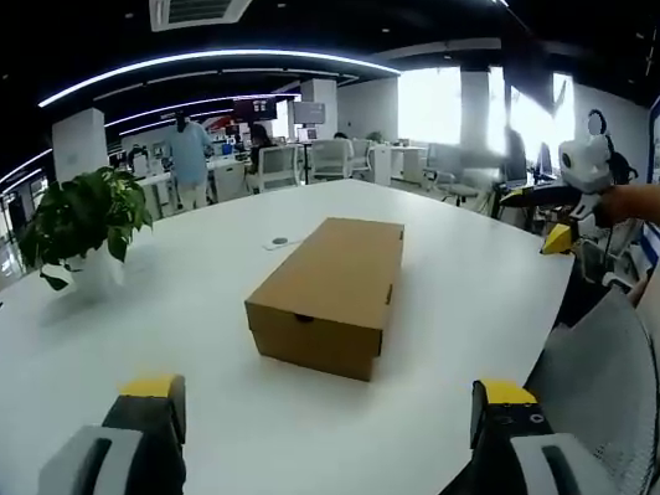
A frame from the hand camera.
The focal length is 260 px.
the spot at pixel (x=501, y=155) depth (from camera): 875mm.
the spot at pixel (x=235, y=47) distance to camera: 3026mm.
distance camera to the spot at pixel (x=376, y=266): 347mm.
distance camera to the spot at pixel (x=207, y=254): 612mm.
